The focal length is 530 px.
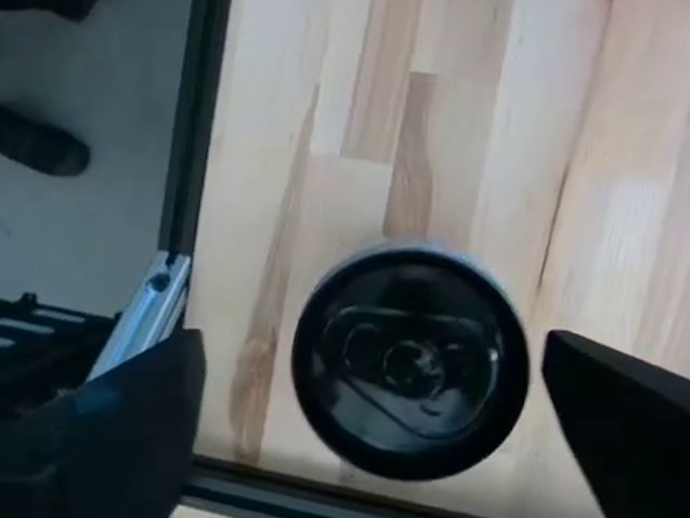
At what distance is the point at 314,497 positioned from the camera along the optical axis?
27.8 centimetres

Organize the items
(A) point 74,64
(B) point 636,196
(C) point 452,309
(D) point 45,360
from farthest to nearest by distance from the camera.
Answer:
(A) point 74,64, (D) point 45,360, (B) point 636,196, (C) point 452,309

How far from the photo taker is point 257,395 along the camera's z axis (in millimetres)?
291

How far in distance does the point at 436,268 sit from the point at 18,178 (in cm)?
127.7

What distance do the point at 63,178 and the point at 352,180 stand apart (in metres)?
1.067

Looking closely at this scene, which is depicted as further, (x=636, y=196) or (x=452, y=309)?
(x=636, y=196)

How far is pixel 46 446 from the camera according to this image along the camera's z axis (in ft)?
0.200

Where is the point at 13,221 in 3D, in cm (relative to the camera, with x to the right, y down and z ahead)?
(-72.8, -8.3, 116.3)

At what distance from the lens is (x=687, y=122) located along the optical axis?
25.7cm

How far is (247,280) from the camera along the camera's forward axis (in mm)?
287

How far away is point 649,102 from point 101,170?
110.4 centimetres

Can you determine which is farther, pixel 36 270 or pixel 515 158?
pixel 36 270

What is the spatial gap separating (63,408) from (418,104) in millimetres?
234

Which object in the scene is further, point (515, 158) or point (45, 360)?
point (45, 360)

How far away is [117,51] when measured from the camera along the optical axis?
1114 millimetres

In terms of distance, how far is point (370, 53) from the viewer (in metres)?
0.271

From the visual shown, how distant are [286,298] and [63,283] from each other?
1.063 m

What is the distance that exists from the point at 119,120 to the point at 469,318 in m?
1.161

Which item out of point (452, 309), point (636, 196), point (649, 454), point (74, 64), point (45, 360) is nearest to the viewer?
point (649, 454)

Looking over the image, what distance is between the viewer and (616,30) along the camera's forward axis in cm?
25.7

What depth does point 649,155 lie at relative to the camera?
0.853 ft

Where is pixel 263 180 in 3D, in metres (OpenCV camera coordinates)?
(-0.043, -0.041, 0.282)

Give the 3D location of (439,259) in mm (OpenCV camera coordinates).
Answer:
(21, 0, 121)
